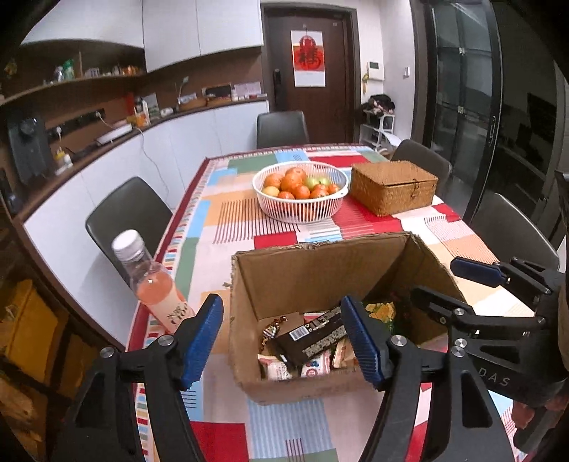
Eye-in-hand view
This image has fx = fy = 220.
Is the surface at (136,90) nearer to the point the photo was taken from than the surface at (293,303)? no
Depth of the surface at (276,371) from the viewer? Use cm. 24 centimeters
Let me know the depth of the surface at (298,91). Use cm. 190 centimeters
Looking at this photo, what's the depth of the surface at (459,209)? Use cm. 133 centimeters
